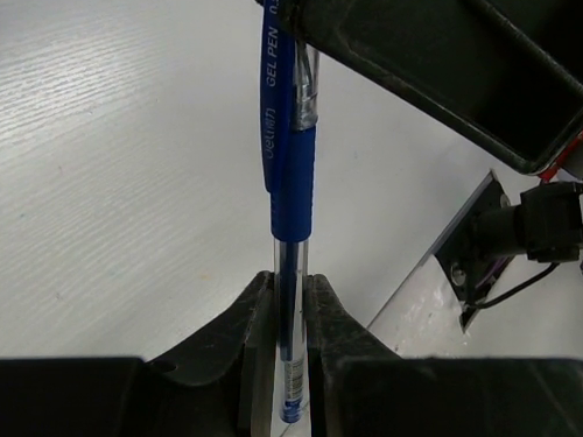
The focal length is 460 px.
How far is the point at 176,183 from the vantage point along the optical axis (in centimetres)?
34.5

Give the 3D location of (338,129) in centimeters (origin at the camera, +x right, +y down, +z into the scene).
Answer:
(4.8, -9.0, 46.5)

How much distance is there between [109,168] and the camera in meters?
0.32

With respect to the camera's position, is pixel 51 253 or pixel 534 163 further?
pixel 51 253

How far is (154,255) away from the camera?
325 millimetres

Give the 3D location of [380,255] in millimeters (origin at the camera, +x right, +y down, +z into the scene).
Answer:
(93, 39, 473)

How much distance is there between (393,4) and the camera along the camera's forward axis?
81 millimetres

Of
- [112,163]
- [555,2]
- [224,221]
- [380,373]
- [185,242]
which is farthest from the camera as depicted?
[224,221]

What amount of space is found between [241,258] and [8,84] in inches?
7.64

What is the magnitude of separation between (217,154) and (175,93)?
5.5 cm

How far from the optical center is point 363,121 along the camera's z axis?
1.612 feet

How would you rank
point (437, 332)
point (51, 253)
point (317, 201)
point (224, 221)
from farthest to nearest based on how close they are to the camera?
1. point (437, 332)
2. point (317, 201)
3. point (224, 221)
4. point (51, 253)

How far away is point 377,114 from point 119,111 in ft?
0.94

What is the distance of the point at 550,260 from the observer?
485mm

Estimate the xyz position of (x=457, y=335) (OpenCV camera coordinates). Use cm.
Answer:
(19.9, 14.0, 53.4)

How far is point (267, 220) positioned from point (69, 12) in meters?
0.21

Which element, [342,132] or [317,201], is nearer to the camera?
[317,201]

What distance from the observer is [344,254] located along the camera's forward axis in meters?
0.44

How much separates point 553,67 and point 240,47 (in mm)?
341

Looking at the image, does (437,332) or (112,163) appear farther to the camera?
(437,332)

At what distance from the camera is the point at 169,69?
1.175ft

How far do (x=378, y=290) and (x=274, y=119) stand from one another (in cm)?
39.3

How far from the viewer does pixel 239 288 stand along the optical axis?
1.192 ft
